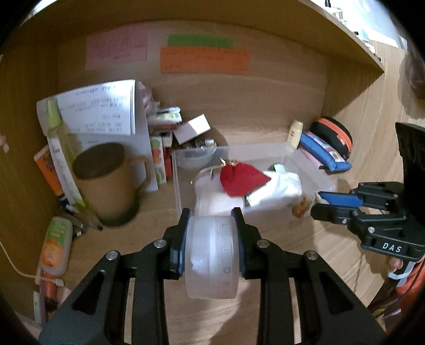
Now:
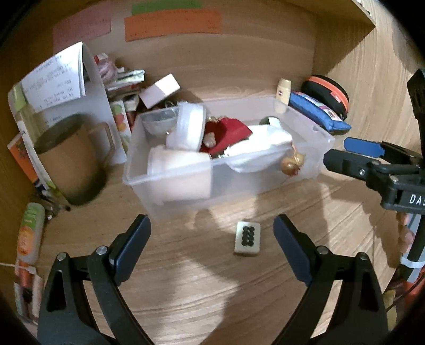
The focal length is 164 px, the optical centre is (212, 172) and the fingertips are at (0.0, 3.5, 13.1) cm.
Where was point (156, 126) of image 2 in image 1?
[187, 162]
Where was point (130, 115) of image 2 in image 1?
[164, 150]
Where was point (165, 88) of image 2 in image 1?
[197, 127]
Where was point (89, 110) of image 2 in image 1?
[129, 142]
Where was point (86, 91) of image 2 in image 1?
[135, 129]
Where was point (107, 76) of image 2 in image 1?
[147, 109]
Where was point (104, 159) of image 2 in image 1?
[139, 187]
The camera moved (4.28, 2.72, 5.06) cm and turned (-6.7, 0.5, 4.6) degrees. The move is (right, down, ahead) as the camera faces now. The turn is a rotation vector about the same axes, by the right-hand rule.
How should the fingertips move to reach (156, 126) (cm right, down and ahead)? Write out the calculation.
In image 1: (187, 162)
Lens distortion: too large to triangulate
Estimated depth ~ 26.7 cm
Right of the camera ~ -9.8 cm
Down from the camera ~ -8.0 cm
Offset = (right, down, depth) - fingertips = (-9.8, -8.0, 26.7) - (0.0, 3.5, 13.1) = (-9.8, -11.5, 13.6) cm
Between the fingers? no
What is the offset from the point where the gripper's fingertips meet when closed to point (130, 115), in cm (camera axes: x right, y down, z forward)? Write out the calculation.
In image 1: (164, 150)
Lens distortion: too large to triangulate
Estimated depth ~ 23.7 cm
Right of the camera ~ -13.6 cm
Down from the camera ~ -9.4 cm
Offset = (right, down, depth) - fingertips = (-13.6, -9.4, 23.7) - (0.0, 3.5, 13.1) = (-13.6, -12.9, 10.6) cm
Between the fingers? no
